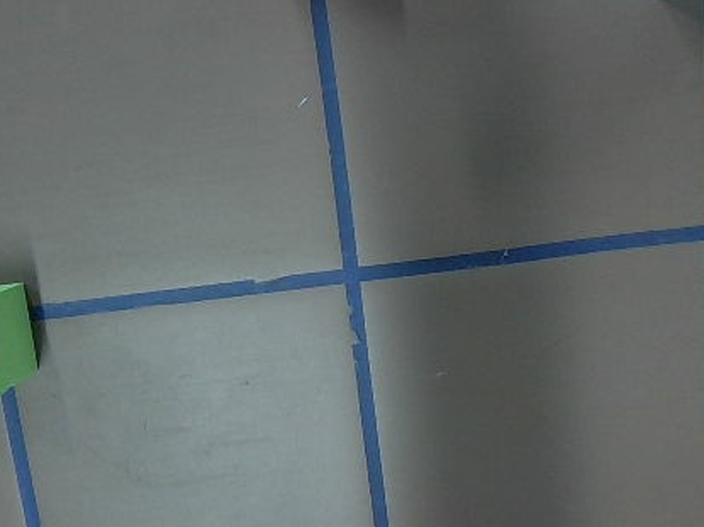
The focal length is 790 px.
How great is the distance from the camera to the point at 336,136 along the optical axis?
0.504 metres

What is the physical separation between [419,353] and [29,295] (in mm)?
260

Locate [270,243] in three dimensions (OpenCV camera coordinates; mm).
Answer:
(-53, -13, 512)

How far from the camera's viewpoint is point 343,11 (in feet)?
1.623

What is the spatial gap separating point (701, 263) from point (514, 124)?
152 millimetres

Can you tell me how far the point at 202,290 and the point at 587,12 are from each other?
29.9cm

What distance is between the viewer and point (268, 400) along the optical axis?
0.525 meters

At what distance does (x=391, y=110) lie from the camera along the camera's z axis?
0.502 m

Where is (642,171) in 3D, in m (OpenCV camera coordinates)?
(0.184, -0.058, 0.505)

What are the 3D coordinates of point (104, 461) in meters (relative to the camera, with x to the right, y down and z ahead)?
(-0.169, 0.136, 0.531)

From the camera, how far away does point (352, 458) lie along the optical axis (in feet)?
1.737

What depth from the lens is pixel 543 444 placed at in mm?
527

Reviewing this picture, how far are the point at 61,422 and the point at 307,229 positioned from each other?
21.3 centimetres

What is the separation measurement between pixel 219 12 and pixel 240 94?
5.1 centimetres

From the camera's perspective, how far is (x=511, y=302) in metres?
0.516

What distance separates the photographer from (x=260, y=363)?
1.712ft

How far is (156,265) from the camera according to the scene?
51.4 cm

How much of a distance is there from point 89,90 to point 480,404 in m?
0.325
